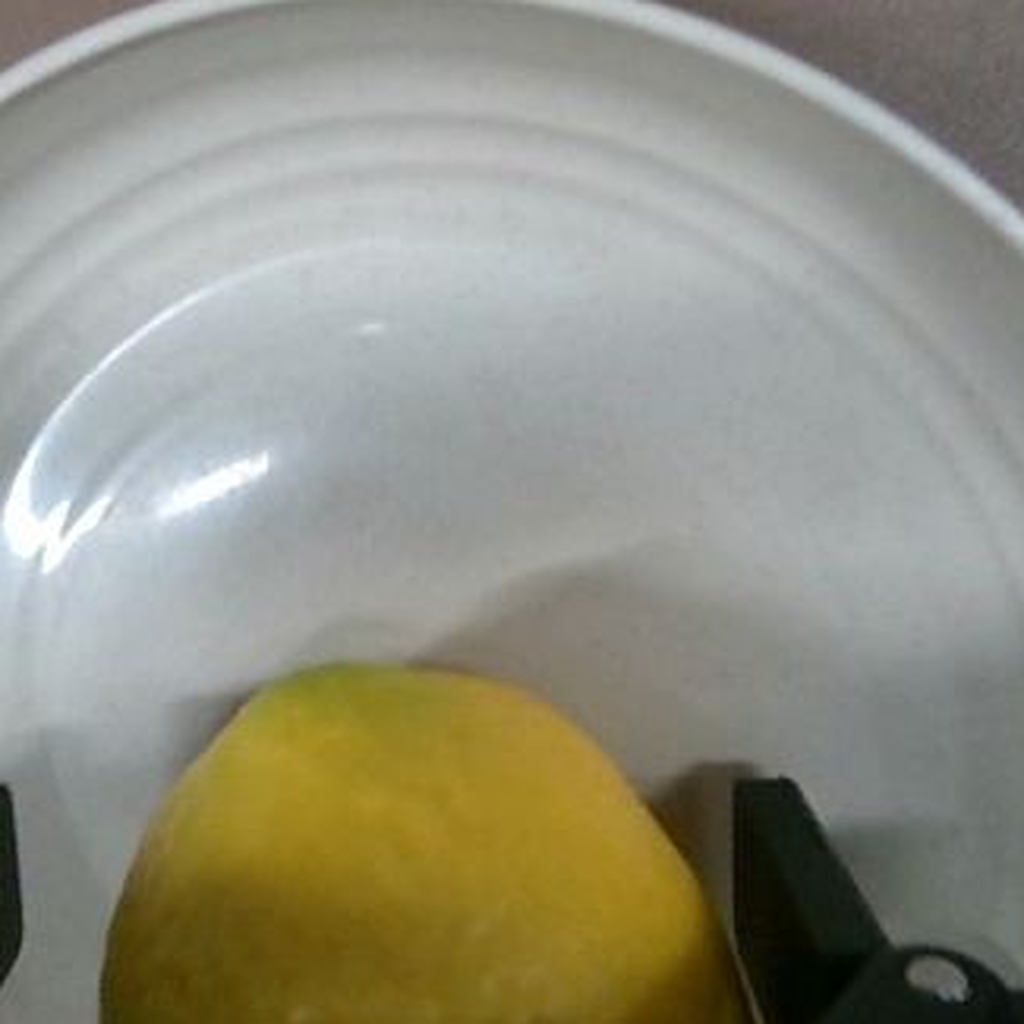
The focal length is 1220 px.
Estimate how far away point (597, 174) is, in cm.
13.6
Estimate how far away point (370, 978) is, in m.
0.11
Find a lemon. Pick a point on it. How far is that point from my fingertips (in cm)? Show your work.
Where the fingertips would meet: at (378, 798), depth: about 16.4 cm
Lemon: at (404, 893), depth: about 11.3 cm
Forward = object depth - fingertip depth = 11.3 - 16.4 = -5.1 cm
Right of the fingertips: about 0.6 cm
Down from the fingertips: about -0.9 cm
Distance = sqrt(forward^2 + right^2 + down^2) = sqrt((-5.1)^2 + 0.6^2 + (-0.9)^2) = 5.2 cm
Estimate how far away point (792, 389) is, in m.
0.14
